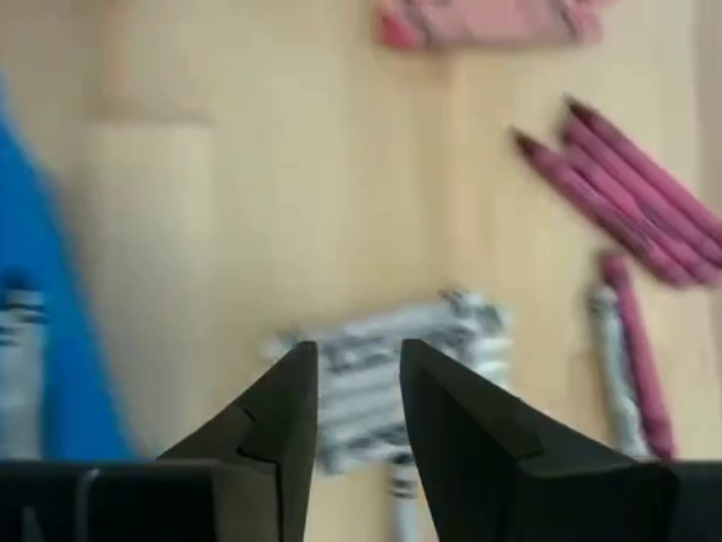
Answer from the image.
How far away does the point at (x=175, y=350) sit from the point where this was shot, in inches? 7 in
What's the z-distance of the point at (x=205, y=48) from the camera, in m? 0.18 m
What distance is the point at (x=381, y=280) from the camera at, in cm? 19 cm
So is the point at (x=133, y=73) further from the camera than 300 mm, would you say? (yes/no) No
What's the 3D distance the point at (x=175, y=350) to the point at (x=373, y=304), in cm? 7 cm
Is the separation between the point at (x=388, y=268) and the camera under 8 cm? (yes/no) No
